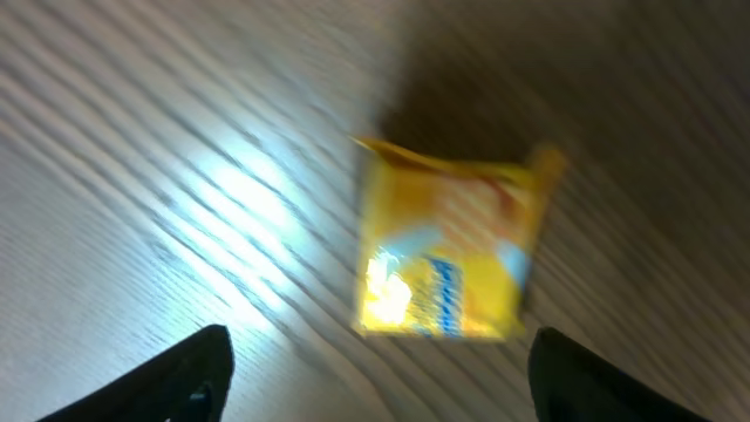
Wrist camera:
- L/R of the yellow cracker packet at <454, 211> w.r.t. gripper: right
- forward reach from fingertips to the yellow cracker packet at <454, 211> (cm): 3.2
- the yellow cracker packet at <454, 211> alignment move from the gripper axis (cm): 2.4 right and 2.2 up
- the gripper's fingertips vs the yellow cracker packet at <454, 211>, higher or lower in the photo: lower
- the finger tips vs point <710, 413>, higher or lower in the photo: higher
